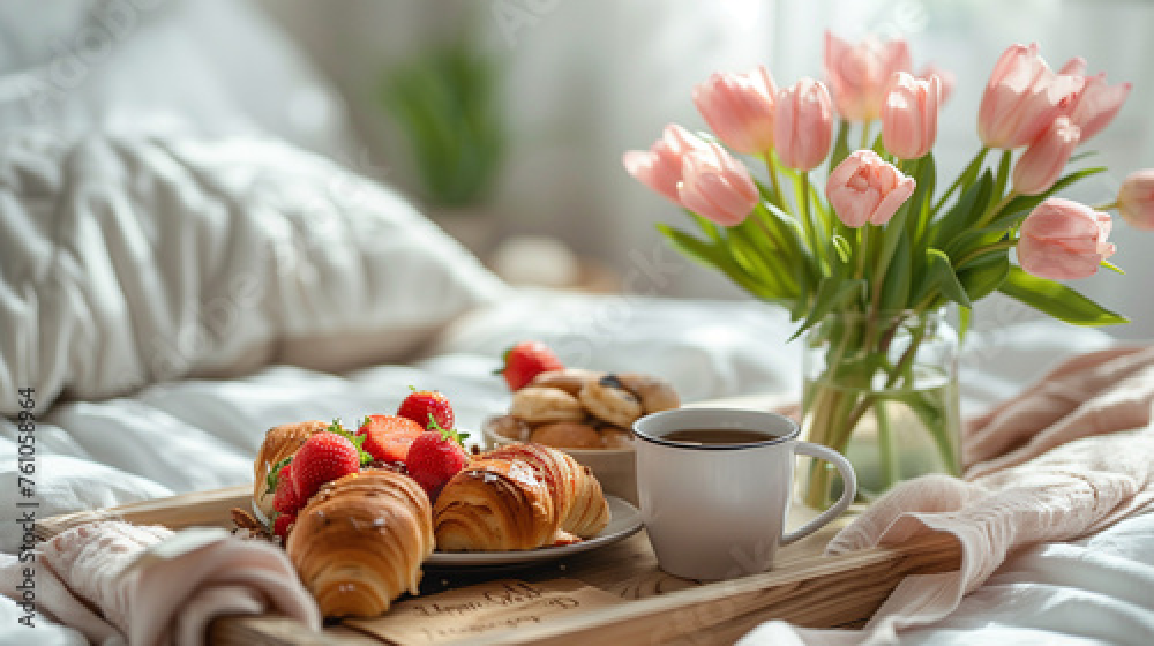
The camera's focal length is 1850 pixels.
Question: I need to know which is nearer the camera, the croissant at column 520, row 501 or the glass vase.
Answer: The croissant.

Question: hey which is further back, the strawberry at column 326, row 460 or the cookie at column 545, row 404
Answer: The cookie.

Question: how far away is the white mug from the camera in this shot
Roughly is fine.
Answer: 1012 mm.

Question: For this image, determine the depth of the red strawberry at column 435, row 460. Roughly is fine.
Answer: 1004 mm.

